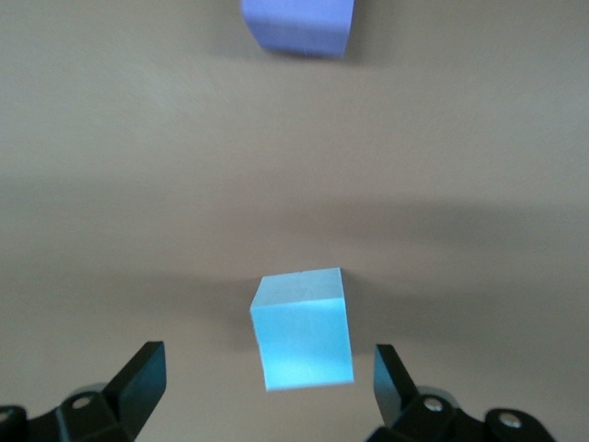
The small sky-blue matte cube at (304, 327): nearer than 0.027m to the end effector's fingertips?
No.

